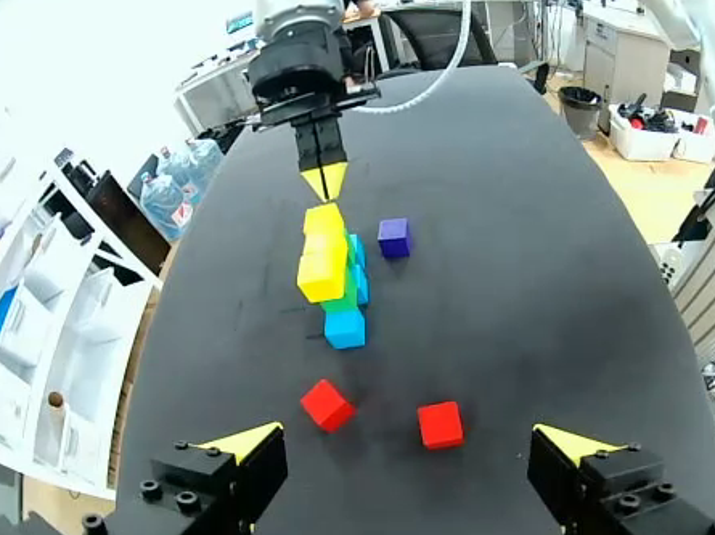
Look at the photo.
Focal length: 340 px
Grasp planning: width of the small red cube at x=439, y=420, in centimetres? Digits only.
2.9
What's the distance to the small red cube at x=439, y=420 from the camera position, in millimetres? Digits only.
245
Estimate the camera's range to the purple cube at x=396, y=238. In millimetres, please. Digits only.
351
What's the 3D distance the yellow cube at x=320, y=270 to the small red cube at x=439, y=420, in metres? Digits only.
0.150
